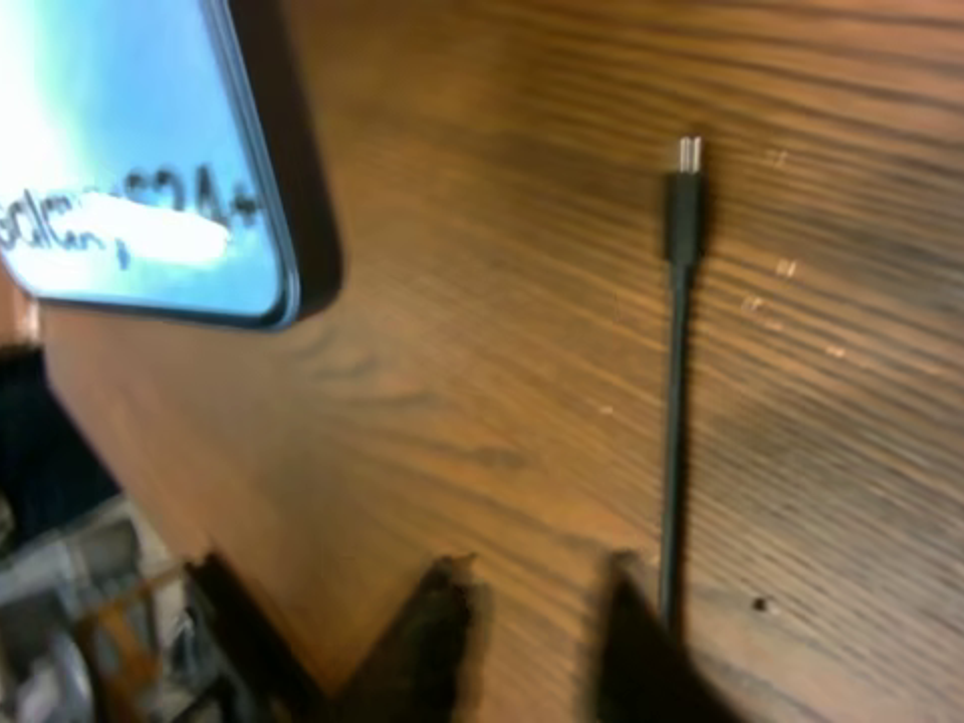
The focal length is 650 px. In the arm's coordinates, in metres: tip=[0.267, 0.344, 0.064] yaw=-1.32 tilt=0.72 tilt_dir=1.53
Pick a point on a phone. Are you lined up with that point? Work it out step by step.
Phone: at (121, 109)
Where the gripper would land, going straight down: (753, 452)
Offset right in the picture ≈ -0.025 m
Offset up in the picture ≈ 0.066 m
Picture right, in the arm's axes = (cos(yaw), sin(yaw)) = (cos(-1.32), sin(-1.32)) = (0.248, -0.969)
Picture up, in the arm's axes = (-sin(yaw), cos(yaw)) = (0.969, 0.248)
Move = offset right * picture right + offset up * picture up = -0.025 * (0.248, -0.969) + 0.066 * (0.969, 0.248) = (0.058, 0.041) m
New position = tip + move = (0.267, 0.344) + (0.058, 0.041) = (0.325, 0.385) m
Distance to move = sqrt(0.058^2 + 0.041^2) = 0.071 m
Lined up (within 0.02 m)? 0.071 >= 0.02, so no
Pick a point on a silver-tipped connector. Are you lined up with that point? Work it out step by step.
Silver-tipped connector: at (689, 147)
Where the gripper would land, going straight down: (753, 452)
Offset right in the picture ≈ -0.019 m
Offset up in the picture ≈ 0.069 m
Picture right, in the arm's axes = (cos(yaw), sin(yaw)) = (cos(-1.32), sin(-1.32)) = (0.248, -0.969)
Picture up, in the arm's axes = (-sin(yaw), cos(yaw)) = (0.969, 0.248)
Move = offset right * picture right + offset up * picture up = -0.019 * (0.248, -0.969) + 0.069 * (0.969, 0.248) = (0.062, 0.036) m
New position = tip + move = (0.267, 0.344) + (0.062, 0.036) = (0.329, 0.380) m
Distance to move = sqrt(0.062^2 + 0.036^2) = 0.072 m
Lined up (within 0.02 m)? 0.072 >= 0.02, so no
